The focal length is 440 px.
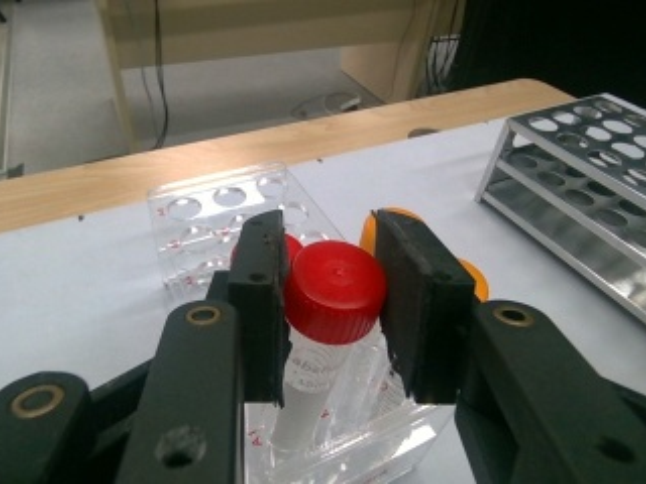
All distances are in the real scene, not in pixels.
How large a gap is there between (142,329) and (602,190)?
29.7cm

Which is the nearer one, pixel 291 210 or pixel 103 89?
pixel 291 210

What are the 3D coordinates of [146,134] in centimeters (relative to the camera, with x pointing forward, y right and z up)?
(164.3, -68.6, 41.9)

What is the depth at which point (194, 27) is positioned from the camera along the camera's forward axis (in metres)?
1.321

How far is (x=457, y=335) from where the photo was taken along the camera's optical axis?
0.082m

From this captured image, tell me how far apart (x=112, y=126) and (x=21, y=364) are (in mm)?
1732

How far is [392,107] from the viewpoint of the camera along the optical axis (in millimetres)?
523

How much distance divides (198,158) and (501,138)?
25.9cm

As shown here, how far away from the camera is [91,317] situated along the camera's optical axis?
0.243 metres

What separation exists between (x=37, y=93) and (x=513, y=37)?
193.2 cm

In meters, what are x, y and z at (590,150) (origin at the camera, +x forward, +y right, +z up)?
(0.292, 0.169, 0.058)

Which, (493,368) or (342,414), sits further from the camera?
(342,414)

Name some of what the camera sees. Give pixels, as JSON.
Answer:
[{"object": "orange caps", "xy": [477, 281]}]

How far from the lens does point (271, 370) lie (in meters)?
0.082

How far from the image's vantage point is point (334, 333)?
97 millimetres

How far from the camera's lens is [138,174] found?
381 mm

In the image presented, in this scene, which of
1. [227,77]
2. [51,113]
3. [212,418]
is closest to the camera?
[212,418]

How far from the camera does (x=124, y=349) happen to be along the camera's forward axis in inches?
9.08
